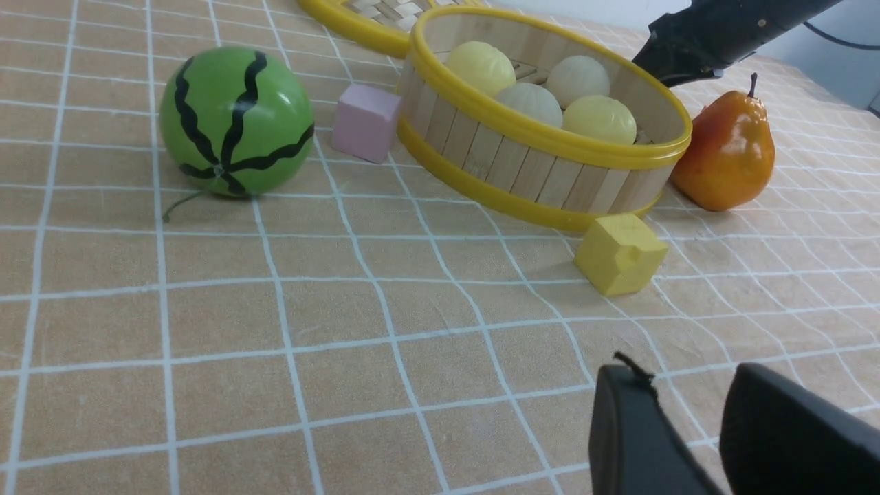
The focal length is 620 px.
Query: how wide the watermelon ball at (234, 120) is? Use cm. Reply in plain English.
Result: The span of the watermelon ball at (234, 120) from edge to edge is 7.2 cm.
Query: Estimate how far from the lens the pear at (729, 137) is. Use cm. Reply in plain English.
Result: The pear at (729, 137) has a depth from the camera of 46.9 cm.
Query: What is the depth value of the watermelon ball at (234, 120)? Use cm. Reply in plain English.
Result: The z-distance from the camera to the watermelon ball at (234, 120) is 28.5 cm.
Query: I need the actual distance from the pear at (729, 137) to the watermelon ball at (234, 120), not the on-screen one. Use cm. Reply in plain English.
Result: The distance from the pear at (729, 137) to the watermelon ball at (234, 120) is 36.2 cm.
